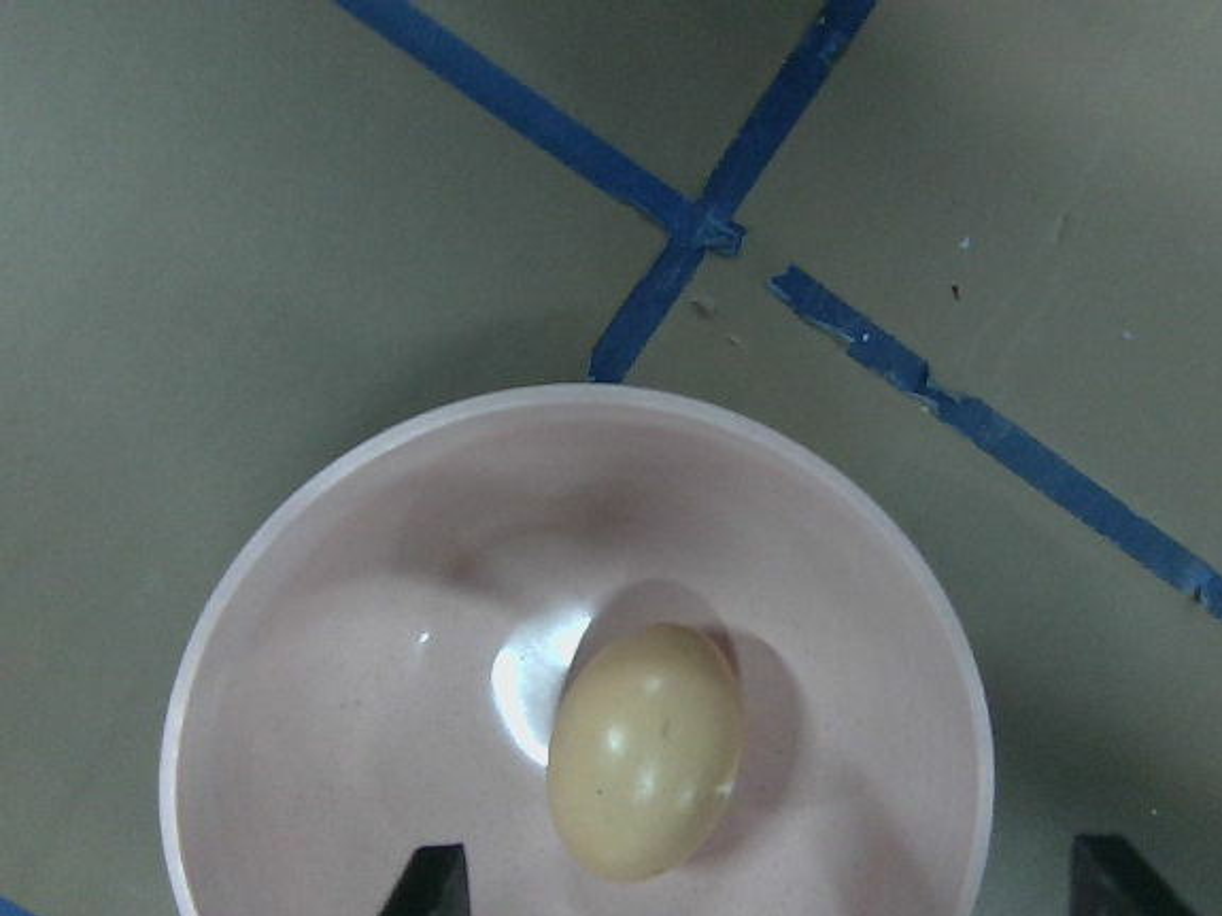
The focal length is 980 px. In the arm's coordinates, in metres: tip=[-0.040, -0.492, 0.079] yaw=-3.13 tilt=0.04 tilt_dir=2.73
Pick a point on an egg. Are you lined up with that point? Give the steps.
Egg: at (649, 727)
Going straight down, the gripper lands at: (737, 760)
Offset right in the picture ~ -0.018 m
Offset up in the picture ~ 0.008 m
Picture right, in the arm's axes = (cos(yaw), sin(yaw)) = (cos(-3.13), sin(-3.13)) = (-1.000, -0.012)
Picture up, in the arm's axes = (-sin(yaw), cos(yaw)) = (0.012, -1.000)
Move = offset right * picture right + offset up * picture up = -0.018 * (-1.000, -0.012) + 0.008 * (0.012, -1.000) = (0.018, -0.008) m
Target = tip + move = (-0.040, -0.492) + (0.018, -0.008) = (-0.022, -0.500) m
Length of the move = sqrt(0.018**2 + (-0.008)**2) = 0.01970 m
Lined up (within 0.02 m)? 0.01970 < 0.02, so yes
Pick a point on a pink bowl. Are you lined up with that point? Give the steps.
Pink bowl: at (389, 638)
Going straight down, the gripper lands at: (737, 760)
Offset right in the picture ~ -0.074 m
Offset up in the picture ~ 0.025 m
Picture right, in the arm's axes = (cos(yaw), sin(yaw)) = (cos(-3.13), sin(-3.13)) = (-1.000, -0.012)
Picture up, in the arm's axes = (-sin(yaw), cos(yaw)) = (0.012, -1.000)
Move = offset right * picture right + offset up * picture up = -0.074 * (-1.000, -0.012) + 0.025 * (0.012, -1.000) = (0.074, -0.024) m
Target = tip + move = (-0.040, -0.492) + (0.074, -0.024) = (0.034, -0.516) m
Length of the move = sqrt(0.074**2 + (-0.024)**2) = 0.078 m
Lined up (within 0.02 m)? 0.078 >= 0.02, so no
